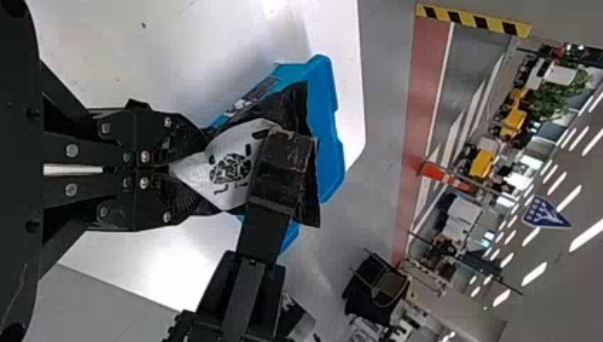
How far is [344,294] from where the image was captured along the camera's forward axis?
471.4 centimetres

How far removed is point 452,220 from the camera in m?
7.25

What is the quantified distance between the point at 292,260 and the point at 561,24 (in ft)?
8.42

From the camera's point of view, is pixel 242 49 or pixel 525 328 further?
pixel 525 328

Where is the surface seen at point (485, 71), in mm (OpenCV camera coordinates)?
(3134, -1670, 5207)

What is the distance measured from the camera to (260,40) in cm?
42.5

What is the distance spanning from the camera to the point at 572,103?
753.9cm

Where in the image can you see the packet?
(229,167)

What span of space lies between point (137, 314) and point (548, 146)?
9440 mm

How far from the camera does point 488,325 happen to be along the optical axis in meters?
5.40

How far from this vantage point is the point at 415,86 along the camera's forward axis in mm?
3166

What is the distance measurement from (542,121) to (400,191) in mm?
6051

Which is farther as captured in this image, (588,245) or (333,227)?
(588,245)

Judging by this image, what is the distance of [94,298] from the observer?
1.38 meters

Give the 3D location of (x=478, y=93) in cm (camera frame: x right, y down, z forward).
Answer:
(321.1, -139.2, 555.7)

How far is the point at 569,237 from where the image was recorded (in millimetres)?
4958

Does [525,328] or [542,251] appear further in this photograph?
[542,251]

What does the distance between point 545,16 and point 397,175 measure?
2.42 metres
